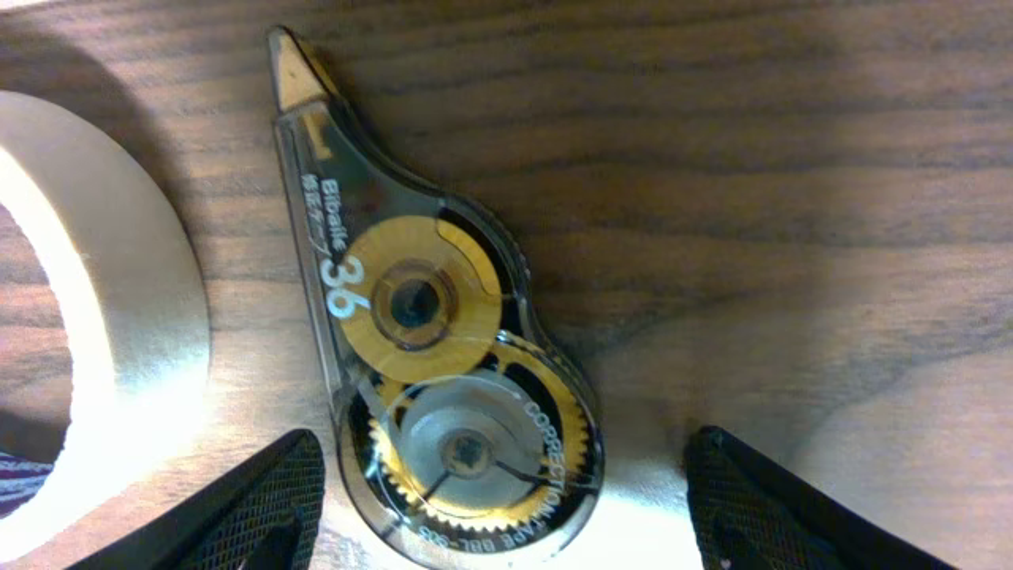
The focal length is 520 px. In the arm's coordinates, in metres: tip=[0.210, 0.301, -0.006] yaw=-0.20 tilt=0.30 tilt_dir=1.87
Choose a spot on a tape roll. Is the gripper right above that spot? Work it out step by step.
Tape roll: at (86, 205)
Spot straight below the gripper: (500, 471)
Offset right in the image ~ -0.066 m
Offset up in the image ~ 0.049 m
Image right, in the arm's axes = (cos(yaw), sin(yaw)) = (cos(-0.20), sin(-0.20)) = (0.980, -0.199)
Image up, in the arm's axes = (-sin(yaw), cos(yaw)) = (0.199, 0.980)
Move = offset right * image right + offset up * image up = -0.066 * (0.980, -0.199) + 0.049 * (0.199, 0.980) = (-0.055, 0.061) m
New position = tip + move = (0.210, 0.301) + (-0.055, 0.061) = (0.155, 0.362) m
Distance to move = sqrt((-0.055)**2 + 0.061**2) = 0.082 m
Lined up (within 0.02 m)? 0.082 >= 0.02, so no
